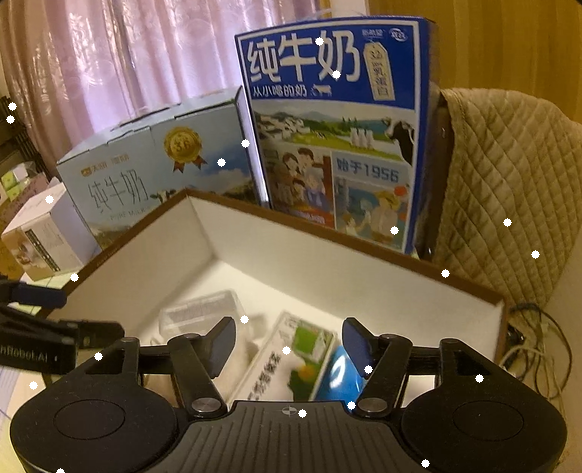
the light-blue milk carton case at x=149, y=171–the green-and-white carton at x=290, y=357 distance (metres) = 0.273
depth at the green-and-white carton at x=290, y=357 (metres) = 0.214
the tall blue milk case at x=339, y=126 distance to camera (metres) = 0.290
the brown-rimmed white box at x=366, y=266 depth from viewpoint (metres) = 0.216
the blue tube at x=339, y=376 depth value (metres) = 0.215
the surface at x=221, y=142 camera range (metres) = 0.309
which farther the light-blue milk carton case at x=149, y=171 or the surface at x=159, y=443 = light-blue milk carton case at x=149, y=171
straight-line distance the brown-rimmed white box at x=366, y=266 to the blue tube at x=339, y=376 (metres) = 0.095
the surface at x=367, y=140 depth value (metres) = 0.281
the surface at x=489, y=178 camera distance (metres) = 0.360
